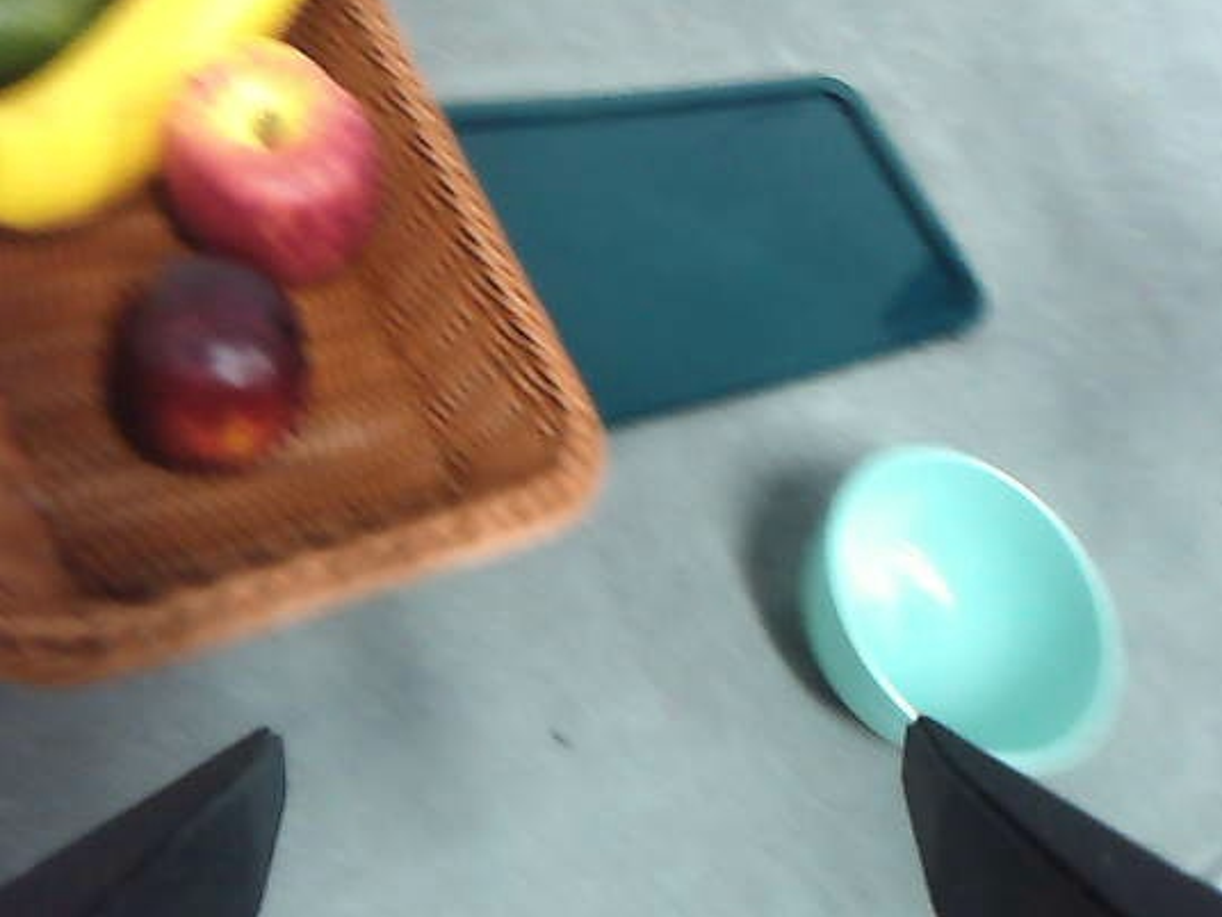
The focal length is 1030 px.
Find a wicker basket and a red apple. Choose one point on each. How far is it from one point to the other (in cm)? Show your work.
Wicker basket: at (514, 388), depth ≈ 35.5 cm
Red apple: at (272, 160), depth ≈ 32.9 cm
Gap across the image ≈ 10.1 cm
Depth gap = 35.5 - 32.9 = 2.6 cm
Distance = √(gap across the image² + depth gap²) = √(10.1² + 2.6²) = 10.4 cm
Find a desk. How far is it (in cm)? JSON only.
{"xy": [605, 708], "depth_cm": 37.0}
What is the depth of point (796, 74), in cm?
56.8
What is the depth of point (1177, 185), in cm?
65.6
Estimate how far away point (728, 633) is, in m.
0.402
